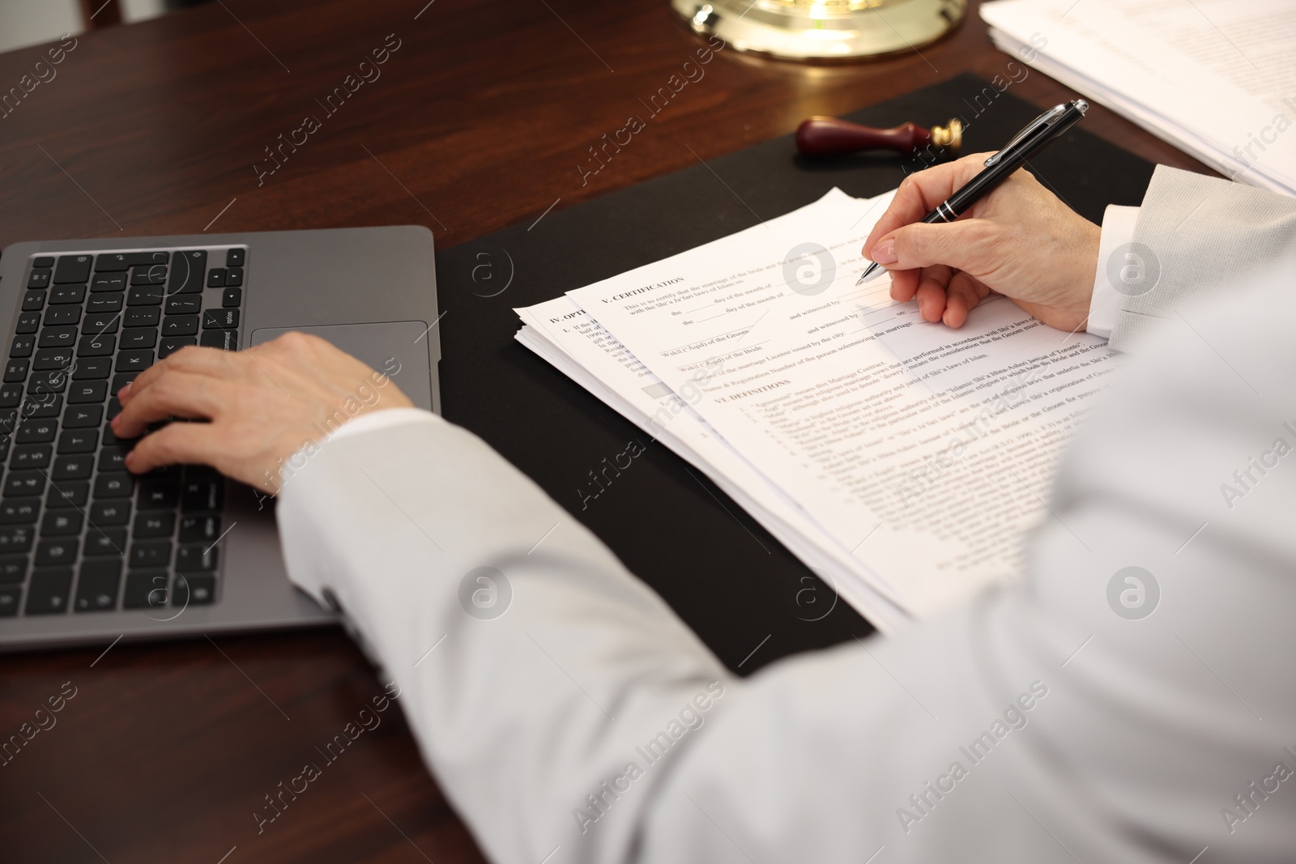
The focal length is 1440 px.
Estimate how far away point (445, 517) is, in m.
0.50
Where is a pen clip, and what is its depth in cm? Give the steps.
Location: (1029, 131)
Edges: (985, 164), (1066, 105)
Size in the image = sqrt((1066 - 985)**2 + (164 - 105)**2) = 100 px
Actual size ~ 4.7 cm
Depth = focal length * actual size / size in the image = 1440 * 4.7 / 100 = 67.7 cm
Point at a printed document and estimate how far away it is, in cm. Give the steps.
Location: (844, 397)
Edges: (580, 289), (1082, 543)
Size in the image = sqrt((1082 - 580)**2 + (543 - 289)**2) = 563 px
Actual size ~ 24.1 cm
Depth = focal length * actual size / size in the image = 1440 * 24.1 / 563 = 61.6 cm
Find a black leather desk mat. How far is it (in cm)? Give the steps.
Location: (593, 433)
Edges: (551, 495), (986, 86)
Size in the image = sqrt((986 - 551)**2 + (495 - 86)**2) = 597 px
Actual size ~ 26.5 cm
Depth = focal length * actual size / size in the image = 1440 * 26.5 / 597 = 63.9 cm
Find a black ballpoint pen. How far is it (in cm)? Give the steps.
Location: (1003, 163)
Edges: (855, 283), (1084, 101)
Size in the image = sqrt((1084 - 855)**2 + (283 - 101)**2) = 293 px
Actual size ~ 13.6 cm
Depth = focal length * actual size / size in the image = 1440 * 13.6 / 293 = 66.8 cm
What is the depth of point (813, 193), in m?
0.75
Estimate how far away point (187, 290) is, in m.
0.63
